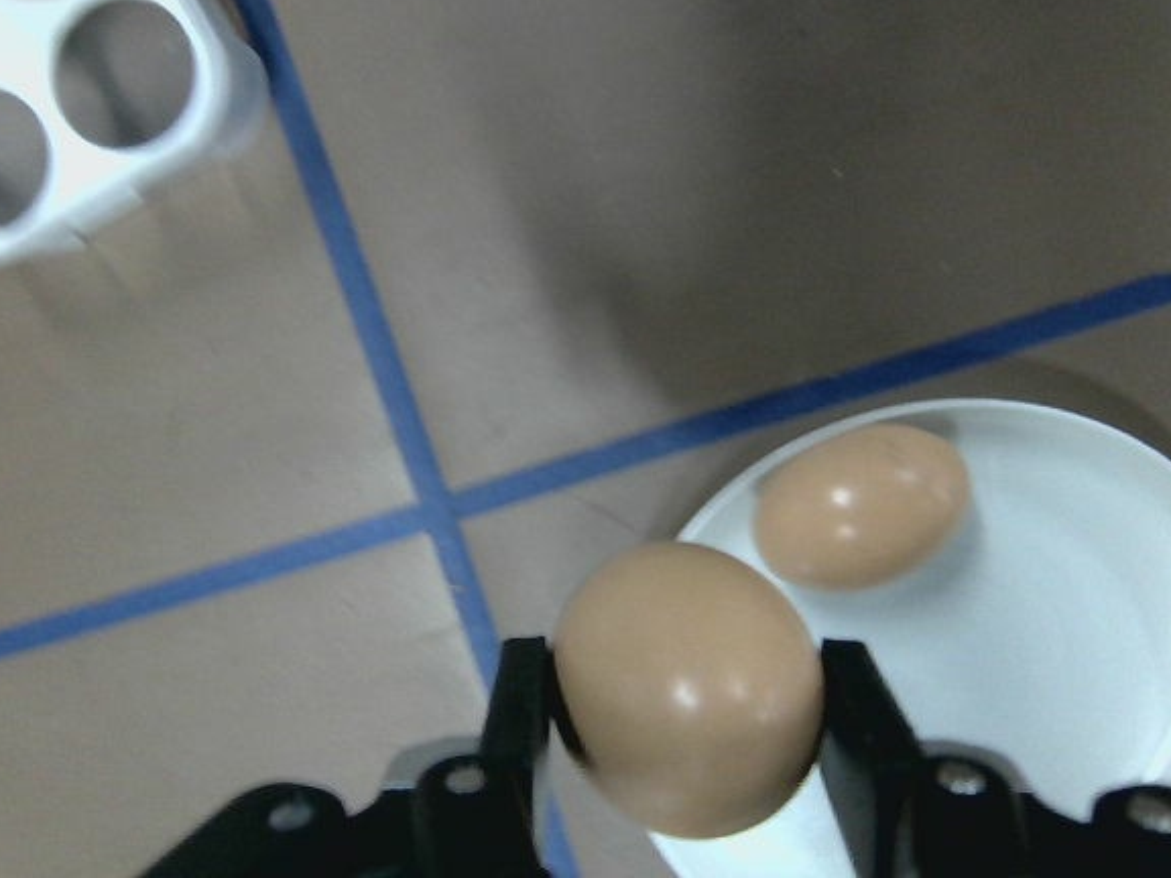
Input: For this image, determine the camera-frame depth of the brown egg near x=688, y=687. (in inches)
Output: around 5.2 inches
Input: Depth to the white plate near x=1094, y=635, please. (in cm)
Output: around 27.8 centimeters
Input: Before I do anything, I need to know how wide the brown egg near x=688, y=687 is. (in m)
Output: around 0.040 meters
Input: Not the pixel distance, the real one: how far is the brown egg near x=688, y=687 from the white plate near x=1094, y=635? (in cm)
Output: around 20.0 centimeters
